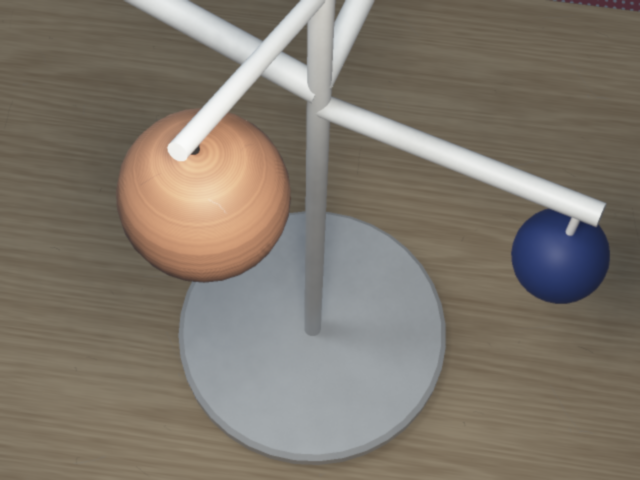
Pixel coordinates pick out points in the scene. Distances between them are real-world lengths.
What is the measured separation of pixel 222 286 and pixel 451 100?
202 mm

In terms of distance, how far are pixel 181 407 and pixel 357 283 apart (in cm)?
12.7

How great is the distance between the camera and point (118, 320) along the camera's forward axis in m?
0.732

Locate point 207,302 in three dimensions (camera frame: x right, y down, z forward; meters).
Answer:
(-0.067, 0.037, 0.723)

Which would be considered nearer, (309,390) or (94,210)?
(309,390)

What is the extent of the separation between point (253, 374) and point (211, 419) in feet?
0.115

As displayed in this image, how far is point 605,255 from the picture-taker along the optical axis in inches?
19.23

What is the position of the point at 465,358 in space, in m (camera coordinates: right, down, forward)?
(0.086, 0.070, 0.725)

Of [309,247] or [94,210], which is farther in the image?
[94,210]

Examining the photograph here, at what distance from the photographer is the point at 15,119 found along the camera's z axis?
2.597 feet

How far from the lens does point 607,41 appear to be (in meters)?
0.825

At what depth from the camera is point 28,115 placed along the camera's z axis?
793 mm

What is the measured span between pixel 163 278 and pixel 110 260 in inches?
1.38

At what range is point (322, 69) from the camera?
463 millimetres

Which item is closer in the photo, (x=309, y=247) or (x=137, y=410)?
(x=309, y=247)

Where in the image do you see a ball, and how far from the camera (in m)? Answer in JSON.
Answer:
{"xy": [204, 199], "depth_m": 0.371}

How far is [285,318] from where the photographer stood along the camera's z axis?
71.9 cm

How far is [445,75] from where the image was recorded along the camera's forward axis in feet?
2.662
